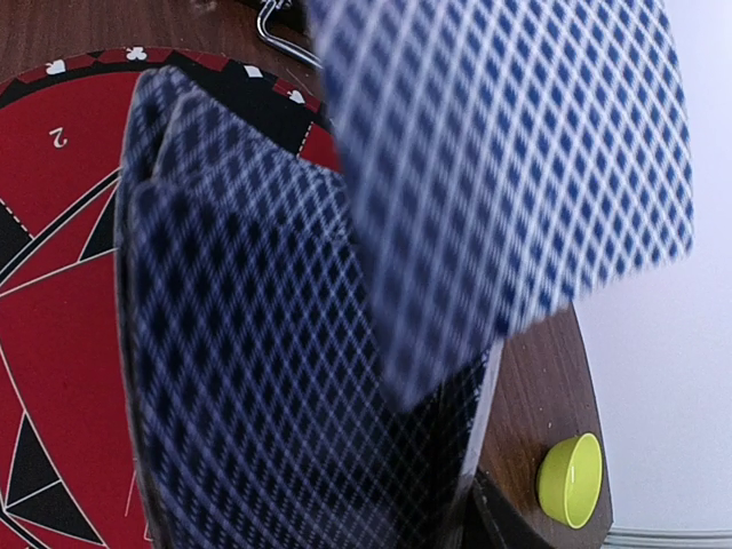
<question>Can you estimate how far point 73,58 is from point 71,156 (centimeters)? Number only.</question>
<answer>7.8</answer>
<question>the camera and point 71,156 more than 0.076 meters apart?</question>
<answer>Yep.</answer>
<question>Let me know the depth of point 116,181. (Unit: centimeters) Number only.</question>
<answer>19.1</answer>
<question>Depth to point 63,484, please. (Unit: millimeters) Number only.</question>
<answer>135</answer>
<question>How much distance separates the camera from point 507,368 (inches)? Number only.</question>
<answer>14.9</answer>
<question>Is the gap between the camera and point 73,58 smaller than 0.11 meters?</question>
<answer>Nope.</answer>
